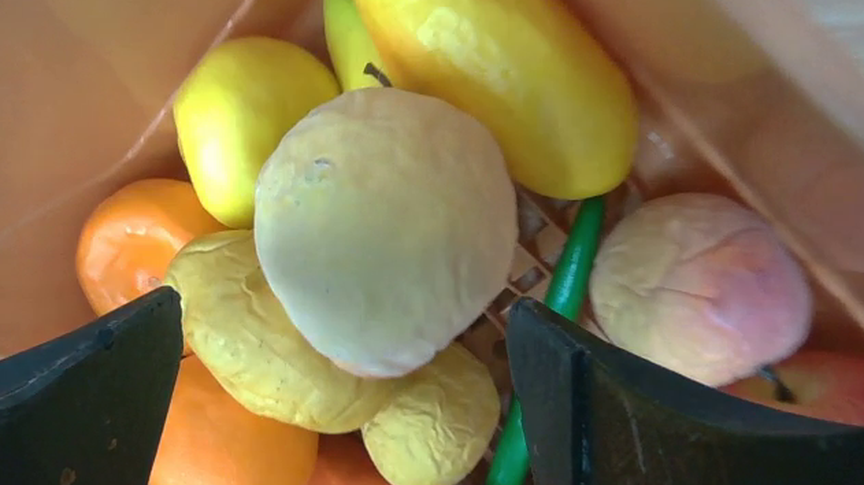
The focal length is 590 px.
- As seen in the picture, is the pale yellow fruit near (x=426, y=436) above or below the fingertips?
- The pale yellow fruit near (x=426, y=436) appears below the fingertips in the picture.
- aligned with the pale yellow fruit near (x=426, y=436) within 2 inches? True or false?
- false
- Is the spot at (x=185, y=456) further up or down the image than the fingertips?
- The spot at (x=185, y=456) is further down in the image.
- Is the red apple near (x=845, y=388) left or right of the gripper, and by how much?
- It comes to 145 millimetres right.
